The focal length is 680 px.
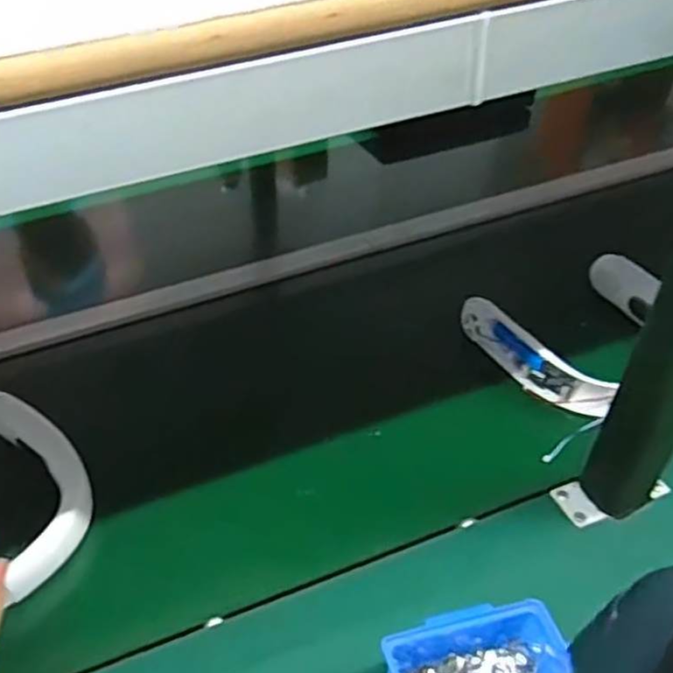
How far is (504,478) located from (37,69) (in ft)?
1.886

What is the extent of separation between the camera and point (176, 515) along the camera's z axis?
2.052 feet

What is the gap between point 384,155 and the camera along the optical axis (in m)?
1.367

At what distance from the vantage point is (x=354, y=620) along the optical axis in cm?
54.6

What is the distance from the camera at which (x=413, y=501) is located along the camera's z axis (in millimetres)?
679

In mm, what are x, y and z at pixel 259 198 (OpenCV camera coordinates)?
(-169, -288, 1406)

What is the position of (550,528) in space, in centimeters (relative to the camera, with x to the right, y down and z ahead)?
(18.3, 17.0, 63.2)

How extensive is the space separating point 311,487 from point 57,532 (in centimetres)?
23.9

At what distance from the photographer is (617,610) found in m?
0.259

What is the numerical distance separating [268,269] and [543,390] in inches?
16.24

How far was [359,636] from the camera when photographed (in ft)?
1.760

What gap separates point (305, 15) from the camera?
26.9cm

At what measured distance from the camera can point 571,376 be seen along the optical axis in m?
0.738

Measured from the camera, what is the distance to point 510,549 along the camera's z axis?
2.011 feet

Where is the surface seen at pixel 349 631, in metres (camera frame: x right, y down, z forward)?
(0.007, 0.231, 0.540)

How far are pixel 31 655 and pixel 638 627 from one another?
20.75 inches

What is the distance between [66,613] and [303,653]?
22.9cm
